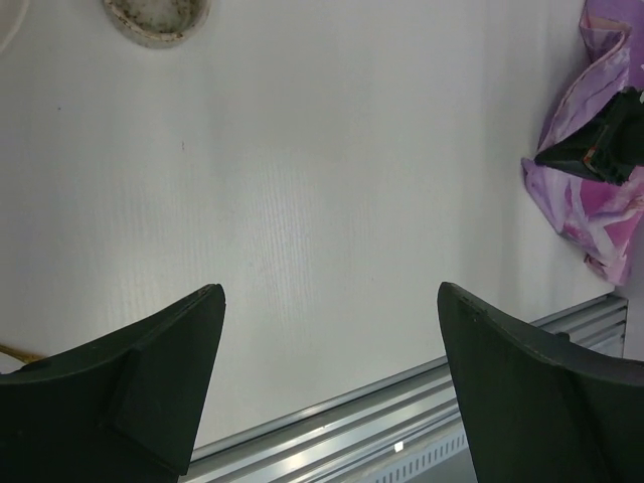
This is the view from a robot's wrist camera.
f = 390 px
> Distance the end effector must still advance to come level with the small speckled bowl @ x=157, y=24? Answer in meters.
0.233 m.
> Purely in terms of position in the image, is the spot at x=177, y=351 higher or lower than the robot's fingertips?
Lower.
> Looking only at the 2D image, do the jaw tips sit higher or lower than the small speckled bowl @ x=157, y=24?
Lower.
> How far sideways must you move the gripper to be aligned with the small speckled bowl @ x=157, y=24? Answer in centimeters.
Left: 13.2 cm.
